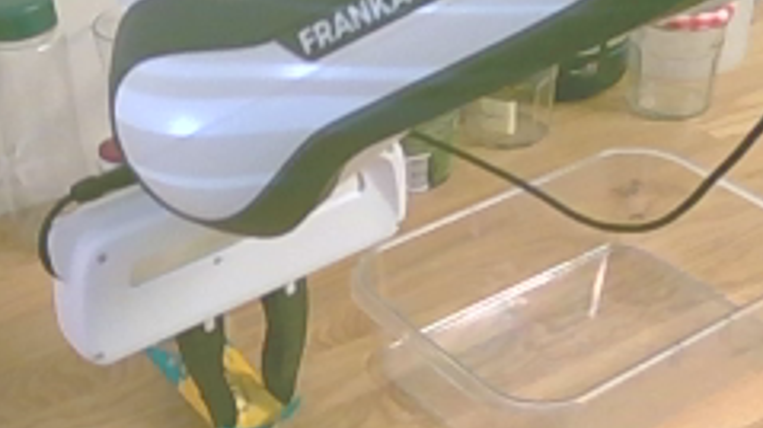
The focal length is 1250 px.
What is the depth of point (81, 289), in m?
0.591
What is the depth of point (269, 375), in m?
0.723
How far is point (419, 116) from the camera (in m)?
0.393
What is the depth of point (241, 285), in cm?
64.5
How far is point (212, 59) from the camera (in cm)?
41.8
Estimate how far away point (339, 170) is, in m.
0.424
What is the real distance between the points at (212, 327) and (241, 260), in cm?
4.4
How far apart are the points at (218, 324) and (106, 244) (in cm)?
9.7
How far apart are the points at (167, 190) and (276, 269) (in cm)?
20.4
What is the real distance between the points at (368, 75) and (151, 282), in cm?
24.4
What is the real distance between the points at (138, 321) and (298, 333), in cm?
11.3
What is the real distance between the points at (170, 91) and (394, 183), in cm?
25.6
